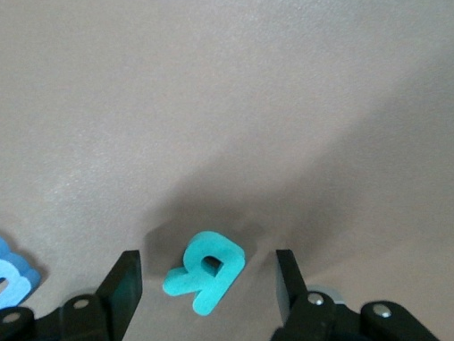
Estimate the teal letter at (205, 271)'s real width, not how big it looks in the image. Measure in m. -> 0.025
